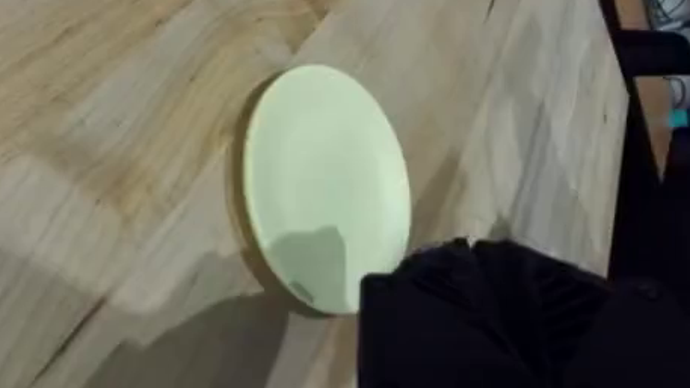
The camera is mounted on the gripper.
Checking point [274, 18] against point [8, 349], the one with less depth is point [8, 349].
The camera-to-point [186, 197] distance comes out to 8 inches.
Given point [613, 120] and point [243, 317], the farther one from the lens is point [613, 120].
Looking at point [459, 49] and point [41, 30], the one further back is point [459, 49].
